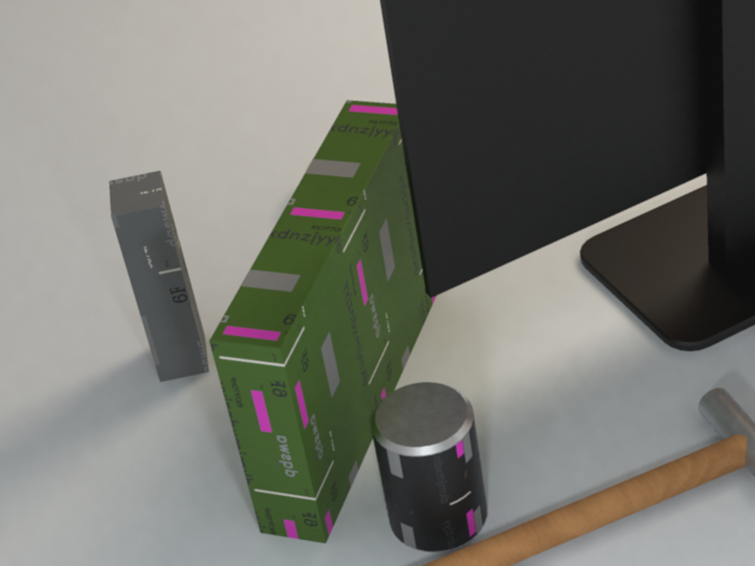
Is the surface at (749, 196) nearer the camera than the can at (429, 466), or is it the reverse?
The can at (429, 466)
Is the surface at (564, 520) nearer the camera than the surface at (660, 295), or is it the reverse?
The surface at (564, 520)
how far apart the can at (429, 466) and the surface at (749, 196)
0.39 m
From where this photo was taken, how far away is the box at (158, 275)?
1.41 m
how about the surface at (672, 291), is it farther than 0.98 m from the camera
Yep
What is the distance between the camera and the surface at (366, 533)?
1.32 m
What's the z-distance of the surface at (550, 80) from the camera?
1.30 m
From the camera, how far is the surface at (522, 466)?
1.35 m
